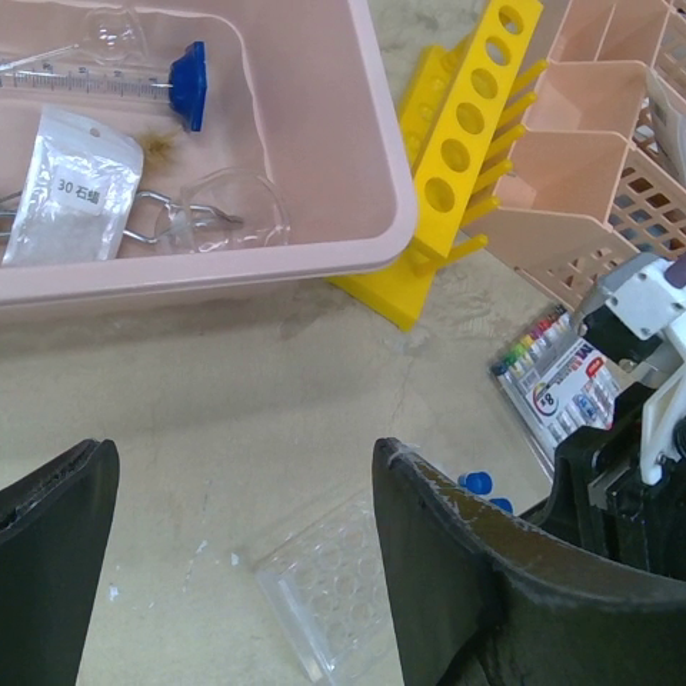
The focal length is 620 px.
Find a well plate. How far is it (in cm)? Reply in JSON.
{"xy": [345, 579], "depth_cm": 38.6}
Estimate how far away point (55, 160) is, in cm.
32.8
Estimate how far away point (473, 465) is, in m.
0.443
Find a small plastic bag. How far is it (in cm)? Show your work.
Position in the image: (75, 186)
Endpoints: (24, 185), (129, 213)
Apparent size = √((129 − 24)² + (213 − 185)²) = 109 px
Physical size ≈ 5.7 cm
Distance = focal length × physical size ÷ apparent size = 620 × 5.7 ÷ 109 = 32.4 cm
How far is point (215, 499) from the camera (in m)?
0.365
